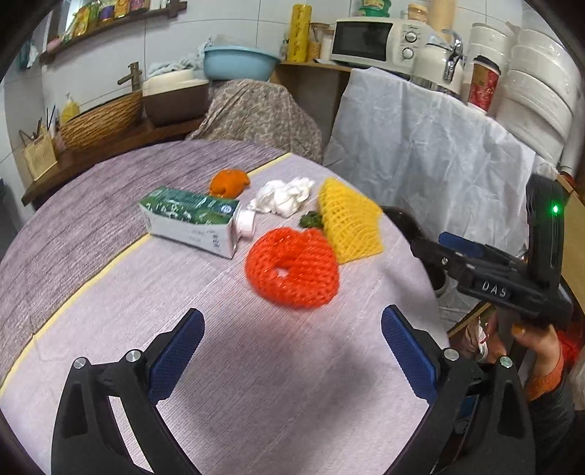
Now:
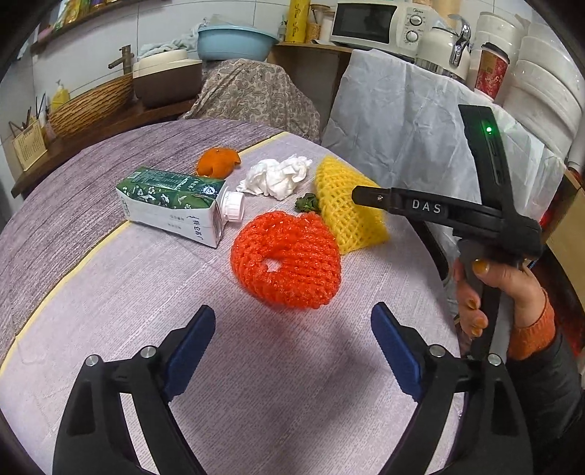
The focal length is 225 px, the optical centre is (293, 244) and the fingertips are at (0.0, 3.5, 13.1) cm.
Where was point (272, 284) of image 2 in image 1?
[282, 286]
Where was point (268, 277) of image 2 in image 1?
[279, 281]
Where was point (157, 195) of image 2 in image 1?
[180, 212]
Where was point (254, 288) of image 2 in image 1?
[267, 291]
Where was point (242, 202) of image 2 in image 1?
[254, 219]
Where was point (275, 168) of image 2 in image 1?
[282, 189]
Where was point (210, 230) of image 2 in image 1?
[227, 243]
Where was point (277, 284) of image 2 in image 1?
[286, 286]
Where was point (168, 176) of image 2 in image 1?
[189, 195]
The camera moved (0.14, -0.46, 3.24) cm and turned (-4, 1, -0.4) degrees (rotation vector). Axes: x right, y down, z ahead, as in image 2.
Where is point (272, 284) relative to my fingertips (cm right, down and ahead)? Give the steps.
In image 1: (282, 286)
Lens distortion: too large to triangulate
Depth: about 13.7 cm
Right of the camera = (x - centre x) * depth / focal length = (272 - 293) * 13.7 / 225 = -1.3 cm
Down from the camera = (y - centre y) * depth / focal length = (284 - 244) * 13.7 / 225 = 2.4 cm
From the fingertips = (right, down, depth) - fingertips = (-1.3, 2.4, 13.7) - (0.0, 3.5, 13.1) = (-1.3, -1.1, 0.6) cm
If I closed now, would that point be between the fingertips? maybe
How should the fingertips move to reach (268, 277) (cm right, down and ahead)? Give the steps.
In image 1: (279, 281)
Lens distortion: small
Without the rotation = (279, 281) rotated by (4, -1, 0.4) degrees = (275, 265)
Shift in y = 265 - 277 = -12 px
Pixels from centre = 265 - 244 = 21 px
Depth = (focal length * move down - pixels from centre * move ahead) / shift = (225 * (-0.46) - 21 * 3.24) / (-12) = (-103.5 - 68.04) / (-12) = -171.54 / (-12) = 14.3 cm
Right of the camera = (x - centre x) * depth / focal length = (268 - 293) * 14.3 / 225 = -1.6 cm
Down from the camera = (y - centre y) * depth / focal length = (277 - 244) * 14.3 / 225 = 2.1 cm
From the fingertips = (right, down, depth) - fingertips = (-1.6, 2.1, 14.3) - (0.0, 3.5, 13.1) = (-1.6, -1.4, 1.2) cm
If I closed now, would that point be between the fingertips? no
